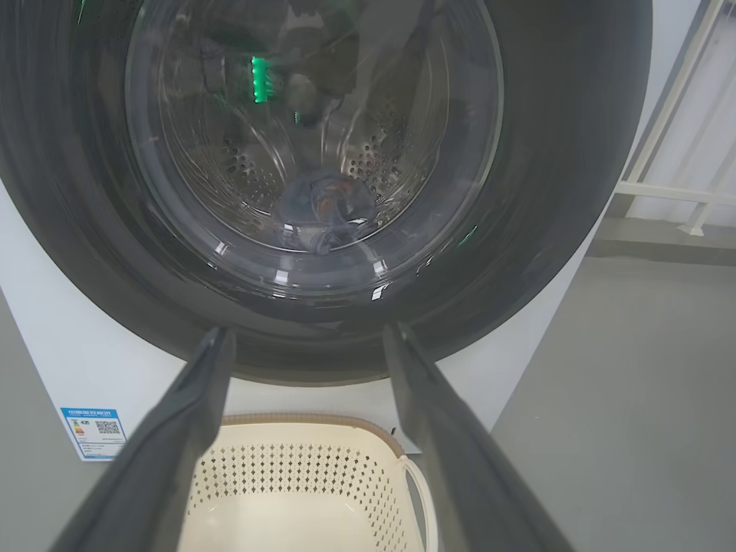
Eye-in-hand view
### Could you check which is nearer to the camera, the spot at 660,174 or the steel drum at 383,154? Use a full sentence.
For the spot at 660,174 versus the steel drum at 383,154, closer to the camera is the steel drum at 383,154.

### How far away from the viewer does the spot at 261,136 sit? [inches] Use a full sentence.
In camera coordinates, the spot at 261,136 has a depth of 12.4 in.

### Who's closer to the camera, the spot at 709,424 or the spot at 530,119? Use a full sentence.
When the spot at 709,424 and the spot at 530,119 are compared by distance to the camera, the closer is the spot at 530,119.

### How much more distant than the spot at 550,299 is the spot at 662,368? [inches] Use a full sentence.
The spot at 662,368 is farther from the camera than the spot at 550,299 by 17.0 in.

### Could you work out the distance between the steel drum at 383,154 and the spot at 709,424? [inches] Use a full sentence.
The estimated distance from the spot at 709,424 to the steel drum at 383,154 is 32.0 in.

